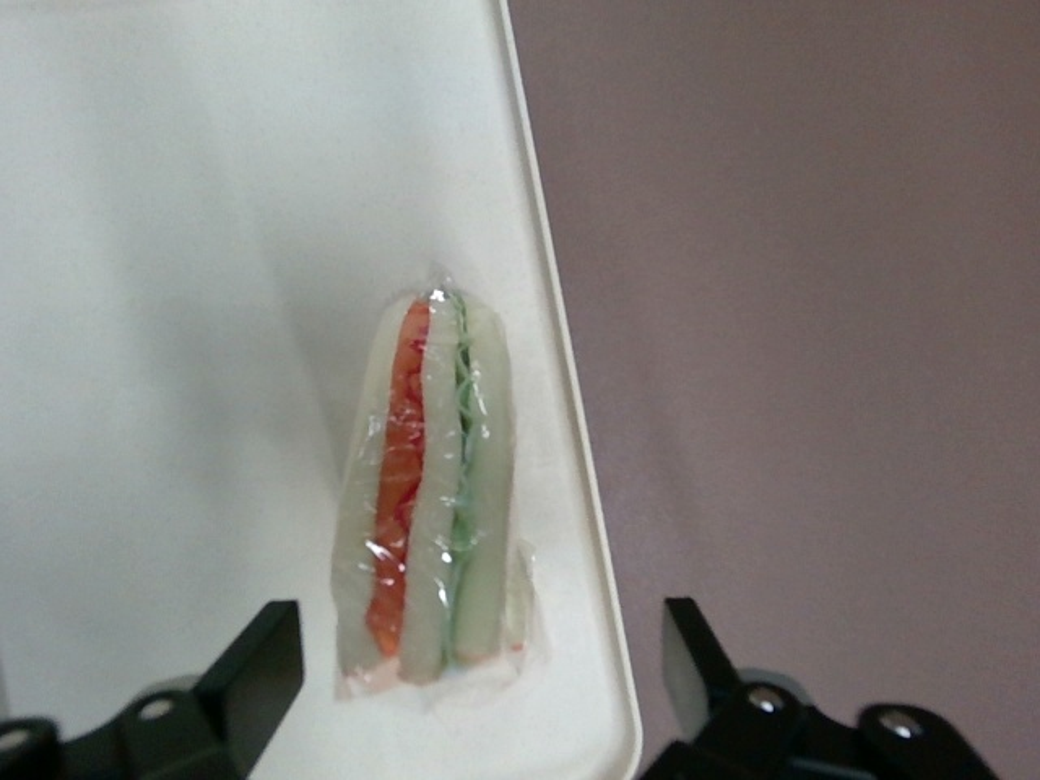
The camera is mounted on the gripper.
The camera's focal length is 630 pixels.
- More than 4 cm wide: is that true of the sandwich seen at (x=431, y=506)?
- Yes.
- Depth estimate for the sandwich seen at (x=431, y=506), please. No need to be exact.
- Around 18 cm.
